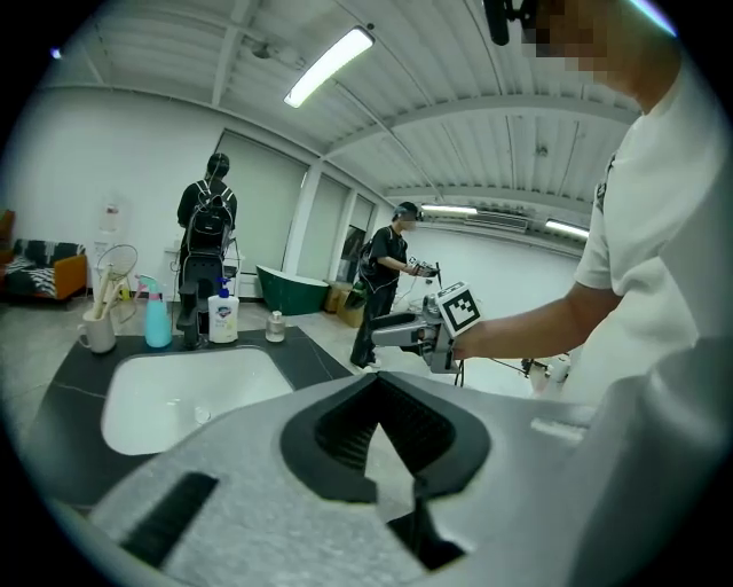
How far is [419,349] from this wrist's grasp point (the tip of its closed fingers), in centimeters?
20.9

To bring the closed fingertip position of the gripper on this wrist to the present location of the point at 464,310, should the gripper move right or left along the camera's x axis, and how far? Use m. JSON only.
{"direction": "right", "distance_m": 0.138}

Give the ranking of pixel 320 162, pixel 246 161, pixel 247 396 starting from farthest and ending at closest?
pixel 320 162 → pixel 246 161 → pixel 247 396

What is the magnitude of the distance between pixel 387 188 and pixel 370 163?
1.028 meters

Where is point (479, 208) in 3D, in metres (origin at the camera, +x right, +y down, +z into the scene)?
(2.353, -1.795, 3.191)

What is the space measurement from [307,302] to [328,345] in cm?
100.4

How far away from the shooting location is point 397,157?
8.071ft

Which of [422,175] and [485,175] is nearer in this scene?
[485,175]

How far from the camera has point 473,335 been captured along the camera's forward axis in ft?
0.892

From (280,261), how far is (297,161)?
1.870m

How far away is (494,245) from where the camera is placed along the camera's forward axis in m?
3.578

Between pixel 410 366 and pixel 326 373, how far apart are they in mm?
1906

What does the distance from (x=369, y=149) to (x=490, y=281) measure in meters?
3.780

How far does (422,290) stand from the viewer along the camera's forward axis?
15.121 feet

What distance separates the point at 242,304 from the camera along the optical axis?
2.354 metres

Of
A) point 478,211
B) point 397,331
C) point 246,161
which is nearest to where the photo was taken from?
point 397,331

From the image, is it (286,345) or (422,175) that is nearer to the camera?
(286,345)

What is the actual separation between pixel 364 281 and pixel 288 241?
7.158ft

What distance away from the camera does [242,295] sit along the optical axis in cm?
237.8

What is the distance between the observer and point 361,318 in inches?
115.46

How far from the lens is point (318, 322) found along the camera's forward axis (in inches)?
104.92

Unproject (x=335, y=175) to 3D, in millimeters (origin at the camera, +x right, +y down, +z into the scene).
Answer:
(-721, -2293, 3049)

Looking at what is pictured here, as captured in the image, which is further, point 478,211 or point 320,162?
point 478,211

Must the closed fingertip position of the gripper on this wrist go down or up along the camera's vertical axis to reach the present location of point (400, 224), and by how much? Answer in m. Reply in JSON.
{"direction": "up", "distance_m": 0.656}

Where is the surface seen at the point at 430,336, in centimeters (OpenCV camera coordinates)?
(9.7, 7.6, 27.1)

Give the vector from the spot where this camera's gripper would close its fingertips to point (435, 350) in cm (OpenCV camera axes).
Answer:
(9.9, 4.5, 15.7)

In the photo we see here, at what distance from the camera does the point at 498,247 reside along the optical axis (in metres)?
3.512
